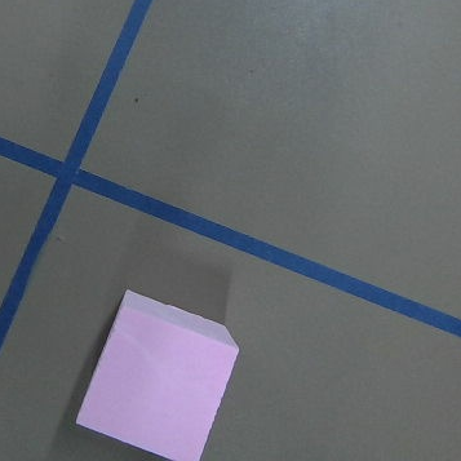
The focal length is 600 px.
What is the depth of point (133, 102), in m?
0.365
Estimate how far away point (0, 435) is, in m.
0.343
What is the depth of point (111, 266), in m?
0.355
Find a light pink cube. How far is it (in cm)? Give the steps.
Position in the image: (167, 360)
Opposite edges: (101, 356), (220, 401)
Apparent size = √((220 - 101)² + (401 - 356)²) = 127 px
Physical size ≈ 6.2 cm
Distance from the camera = focal length × physical size / apparent size = 600 × 6.2 / 127 = 29.3 cm
